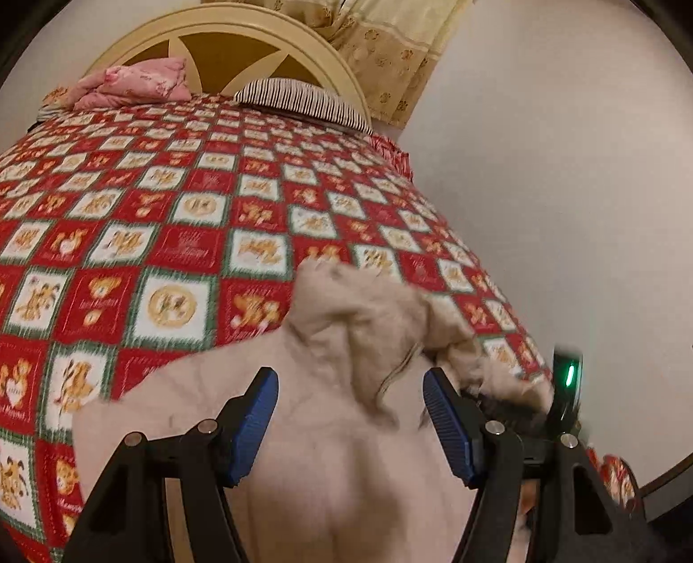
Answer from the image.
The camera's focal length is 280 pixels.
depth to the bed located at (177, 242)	28.4 cm
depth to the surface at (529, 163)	109.1 cm
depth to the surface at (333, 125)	103.7 cm
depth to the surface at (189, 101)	78.9 cm
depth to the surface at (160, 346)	19.3 cm
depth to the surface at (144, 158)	38.9 cm
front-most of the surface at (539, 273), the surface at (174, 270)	the surface at (174, 270)
